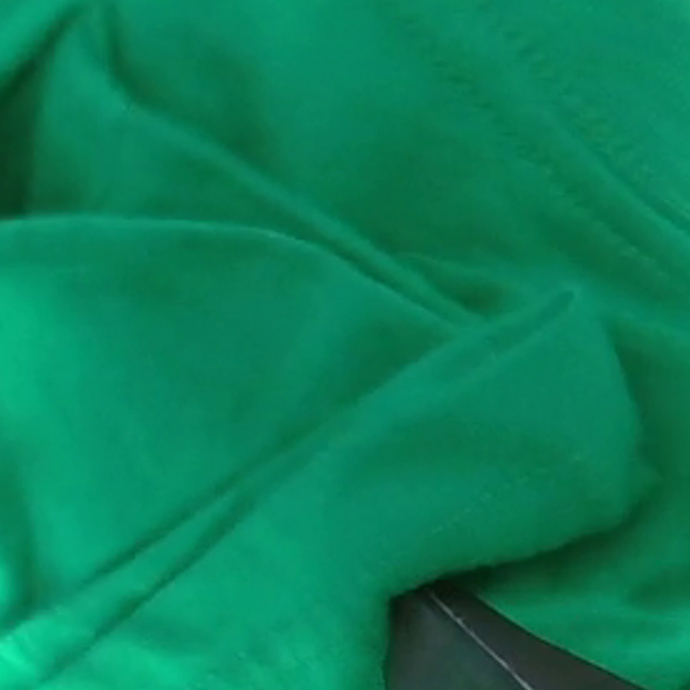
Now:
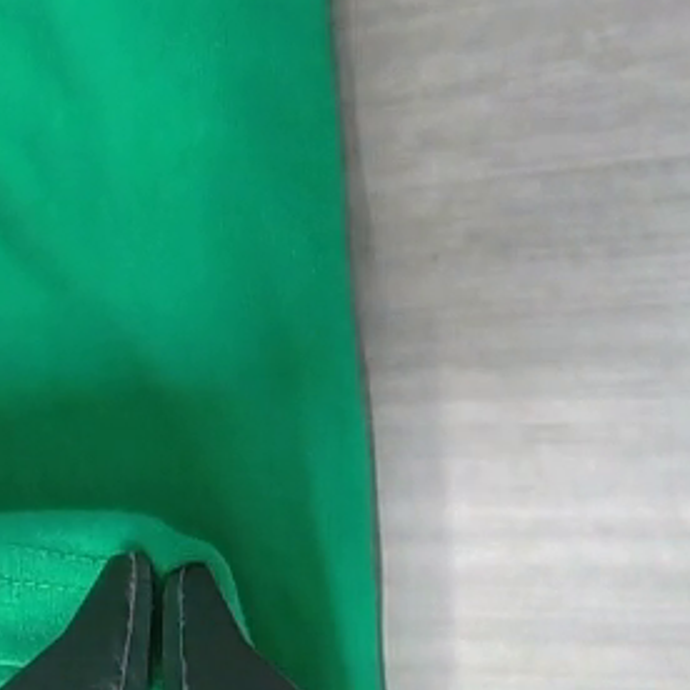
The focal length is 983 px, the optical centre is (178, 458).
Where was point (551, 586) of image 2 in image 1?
out of view
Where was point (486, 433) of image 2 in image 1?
out of view
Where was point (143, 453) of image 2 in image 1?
out of view
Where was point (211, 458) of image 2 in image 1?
out of view
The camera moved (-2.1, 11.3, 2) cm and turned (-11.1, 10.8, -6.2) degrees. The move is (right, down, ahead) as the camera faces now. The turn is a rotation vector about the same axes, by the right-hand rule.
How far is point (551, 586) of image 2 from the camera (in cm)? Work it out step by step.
Match in image 1: out of view, so can't triangulate
Depth by eye ≈ 19.0 cm
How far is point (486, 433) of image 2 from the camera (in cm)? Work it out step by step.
Match in image 1: out of view, so can't triangulate
Depth by eye ≈ 18.1 cm
